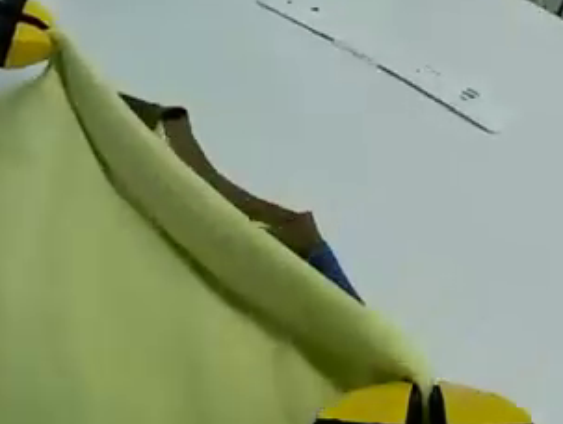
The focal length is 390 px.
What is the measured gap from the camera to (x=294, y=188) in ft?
0.695

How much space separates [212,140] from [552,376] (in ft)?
0.739

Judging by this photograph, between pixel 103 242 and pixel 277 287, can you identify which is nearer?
pixel 277 287

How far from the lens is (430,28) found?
0.397 m

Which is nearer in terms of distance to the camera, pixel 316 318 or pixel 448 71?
pixel 316 318

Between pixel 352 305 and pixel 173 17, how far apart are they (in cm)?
35.2

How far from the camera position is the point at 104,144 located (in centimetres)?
20.3

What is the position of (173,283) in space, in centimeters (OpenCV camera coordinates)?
(-4.8, 3.0, 16.5)

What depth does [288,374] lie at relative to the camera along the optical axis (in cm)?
14.2

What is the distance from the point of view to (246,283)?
0.520 feet

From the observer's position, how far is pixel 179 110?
24.6 cm

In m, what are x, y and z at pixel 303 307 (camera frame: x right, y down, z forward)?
(0.007, 0.035, 0.144)

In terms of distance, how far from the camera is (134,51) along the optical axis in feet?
1.019

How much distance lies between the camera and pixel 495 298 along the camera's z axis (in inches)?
6.70

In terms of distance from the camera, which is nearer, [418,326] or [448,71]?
[418,326]

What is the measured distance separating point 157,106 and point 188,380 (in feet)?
0.579

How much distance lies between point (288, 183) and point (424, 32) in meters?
0.295
